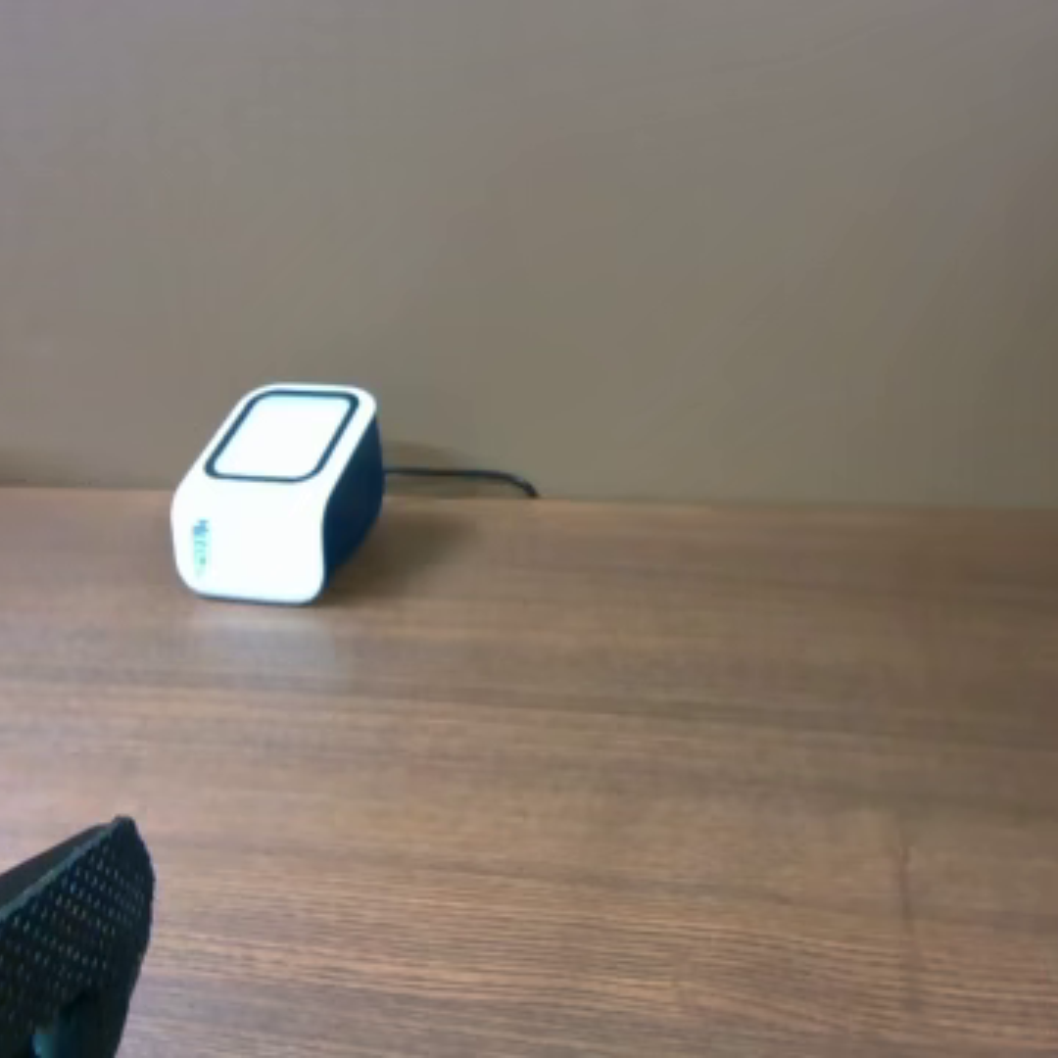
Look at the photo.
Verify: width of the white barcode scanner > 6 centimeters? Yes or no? yes
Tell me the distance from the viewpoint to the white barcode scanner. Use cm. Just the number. 50.7
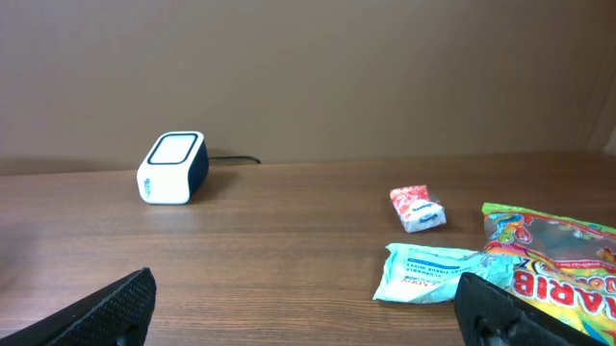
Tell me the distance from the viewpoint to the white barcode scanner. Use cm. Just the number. 49.9
